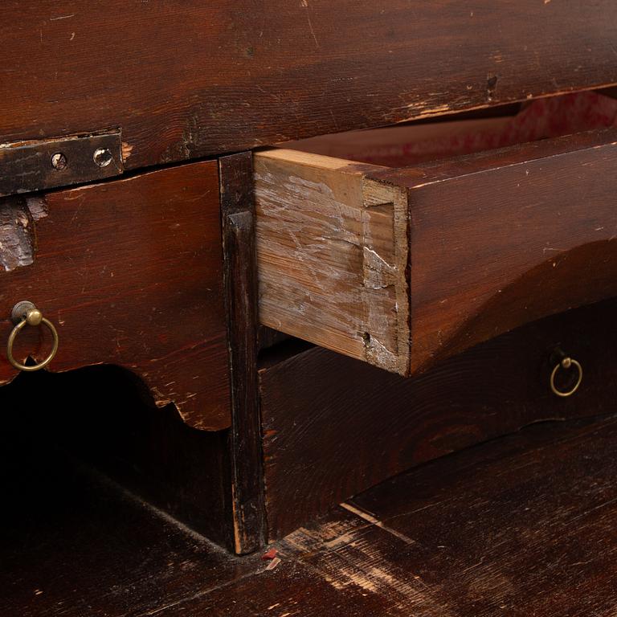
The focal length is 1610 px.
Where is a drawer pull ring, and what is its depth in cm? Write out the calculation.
Position in the image: (21, 322)
Endpoints: (25, 300), (34, 369)
Apparent span = √((34 - 25)² + (369 - 300)²) = 70 px
Actual span ≈ 3.5 cm
Distance = focal length · actual span / apparent span = 1610 · 3.5 / 70 = 80.5 cm
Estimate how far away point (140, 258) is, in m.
0.849
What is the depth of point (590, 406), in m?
1.129
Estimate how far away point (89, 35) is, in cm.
80.7
